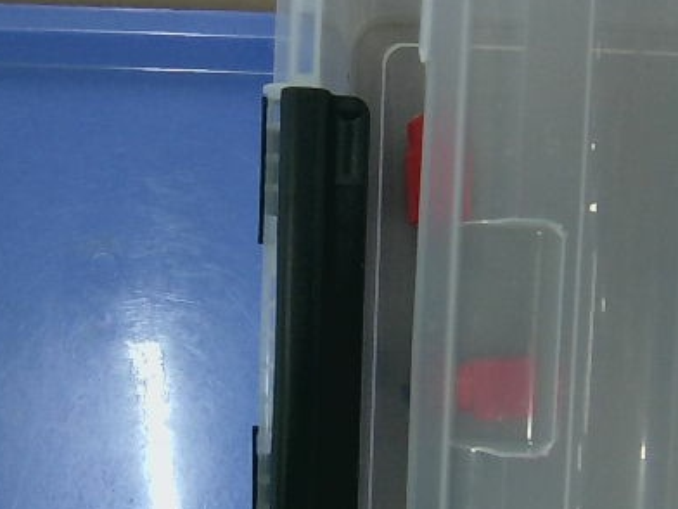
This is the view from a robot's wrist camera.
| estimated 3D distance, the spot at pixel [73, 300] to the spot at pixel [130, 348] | 0.042m. |
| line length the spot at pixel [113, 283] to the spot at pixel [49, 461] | 0.109m. |
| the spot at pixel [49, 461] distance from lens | 0.452m. |
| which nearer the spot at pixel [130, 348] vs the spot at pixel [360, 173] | The spot at pixel [360, 173]. |
